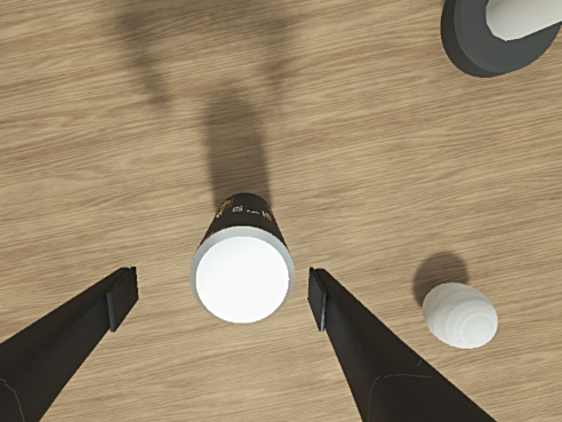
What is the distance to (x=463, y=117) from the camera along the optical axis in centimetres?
27.8

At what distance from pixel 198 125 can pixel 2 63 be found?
16.6cm

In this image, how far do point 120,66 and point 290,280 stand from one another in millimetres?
227

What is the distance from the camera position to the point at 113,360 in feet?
0.93

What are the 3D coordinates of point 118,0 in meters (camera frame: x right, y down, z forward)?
(-0.132, -0.169, 0.226)

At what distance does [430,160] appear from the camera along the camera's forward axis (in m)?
0.28

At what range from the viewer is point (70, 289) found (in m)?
0.27

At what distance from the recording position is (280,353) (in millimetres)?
304

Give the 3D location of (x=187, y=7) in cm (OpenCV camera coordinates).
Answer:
(-7.7, -16.5, 23.3)

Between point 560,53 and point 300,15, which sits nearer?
point 300,15

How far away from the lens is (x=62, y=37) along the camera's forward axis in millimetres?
225

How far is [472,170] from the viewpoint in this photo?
289 mm

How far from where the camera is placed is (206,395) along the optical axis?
304mm

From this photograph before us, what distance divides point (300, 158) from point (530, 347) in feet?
1.05

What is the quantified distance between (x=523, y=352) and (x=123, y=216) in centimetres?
43.5

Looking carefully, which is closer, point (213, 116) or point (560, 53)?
point (213, 116)

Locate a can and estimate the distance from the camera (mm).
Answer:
(242, 263), 140 mm

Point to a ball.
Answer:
[459, 316]
